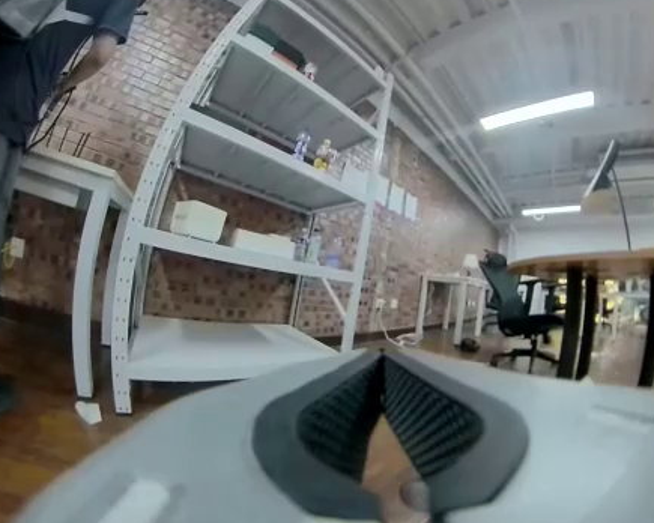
Q1. what depth is the spot at <345, 253> at
(in feet) Answer in a sentence.
A1. That's 6.2 ft.

Q2. Report the depth value at the spot at <223, 172>. (in feet) Answer in a sentence.
A2. It's about 3.9 ft away.

Q3. What is the distance between the camera and the spot at <164, 200>? (in feet) Tell me briefly.
A3. Depth: 3.6 ft.

Q4. Straight-line distance, the spot at <185, 265> to the spot at <345, 253>? (in feet) Tell me briefly.
A4. Roughly 3.8 ft.

